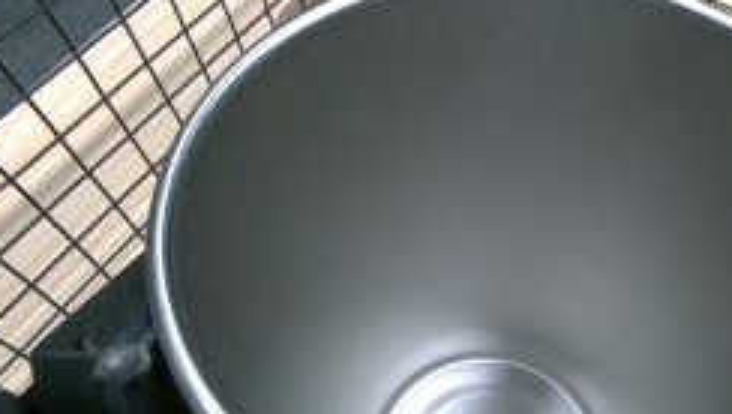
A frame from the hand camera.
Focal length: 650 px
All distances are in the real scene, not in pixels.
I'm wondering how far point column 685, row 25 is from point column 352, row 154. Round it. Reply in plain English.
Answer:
Point column 352, row 154 and point column 685, row 25 are 2 inches apart.
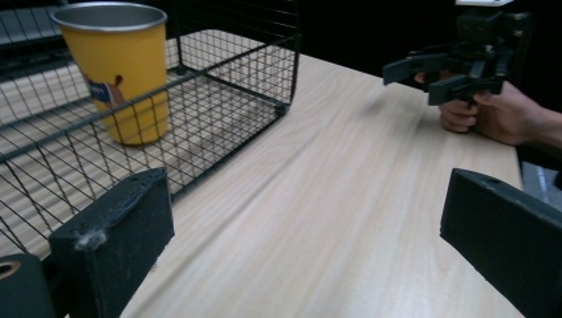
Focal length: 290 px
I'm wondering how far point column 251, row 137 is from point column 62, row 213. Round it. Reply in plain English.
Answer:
Point column 62, row 213 and point column 251, row 137 are 7 inches apart.
